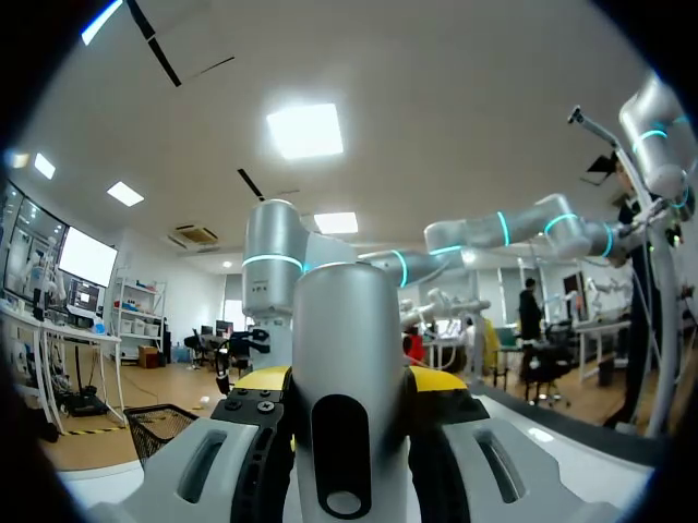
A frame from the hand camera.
nearer to lens (point 226,230 / point 183,316) ... point 226,230
point 333,223 z-depth (feet) ... 11.5
point 402,276/point 444,177 farther from lens ... point 444,177
point 373,148 depth (from camera) (feet) ... 6.8
depth of point 541,198 (feet) ... 8.3
